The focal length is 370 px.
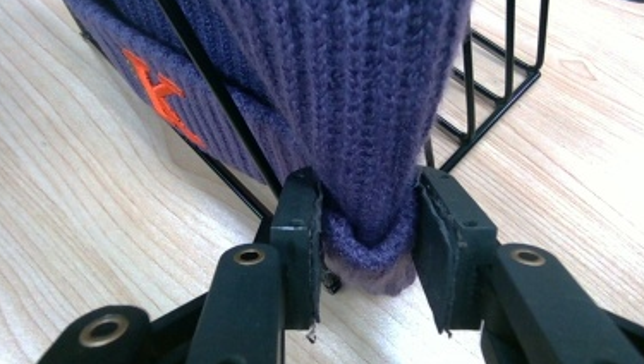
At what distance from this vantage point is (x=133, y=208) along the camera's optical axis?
165 mm

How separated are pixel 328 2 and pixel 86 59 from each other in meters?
0.188

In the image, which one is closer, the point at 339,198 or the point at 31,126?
the point at 339,198

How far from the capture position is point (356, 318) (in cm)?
14.6

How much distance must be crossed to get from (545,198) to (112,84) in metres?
0.218

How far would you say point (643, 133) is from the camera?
0.597ft

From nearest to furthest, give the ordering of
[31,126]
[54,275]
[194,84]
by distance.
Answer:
[194,84], [54,275], [31,126]

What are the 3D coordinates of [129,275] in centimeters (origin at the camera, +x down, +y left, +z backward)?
(3.7, 7.7, -15.3)

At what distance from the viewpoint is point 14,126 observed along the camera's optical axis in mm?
182

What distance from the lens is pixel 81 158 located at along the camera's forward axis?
0.572 feet

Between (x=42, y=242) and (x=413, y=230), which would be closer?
(x=413, y=230)

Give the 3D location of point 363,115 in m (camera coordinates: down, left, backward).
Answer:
(-0.014, -0.009, -0.078)

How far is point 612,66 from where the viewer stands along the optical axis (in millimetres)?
201

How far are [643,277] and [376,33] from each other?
167 millimetres

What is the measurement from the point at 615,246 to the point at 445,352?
9.1cm

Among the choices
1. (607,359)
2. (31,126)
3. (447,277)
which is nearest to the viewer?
(607,359)

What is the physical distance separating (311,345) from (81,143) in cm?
14.0

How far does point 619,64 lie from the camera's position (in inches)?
7.92

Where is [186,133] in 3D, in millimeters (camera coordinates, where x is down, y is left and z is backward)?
(-20, 56, -157)

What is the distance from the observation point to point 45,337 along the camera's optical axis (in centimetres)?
14.3

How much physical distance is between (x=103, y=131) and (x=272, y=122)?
0.416ft

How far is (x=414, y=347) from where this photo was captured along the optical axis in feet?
0.464

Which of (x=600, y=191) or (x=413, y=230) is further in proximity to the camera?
(x=600, y=191)
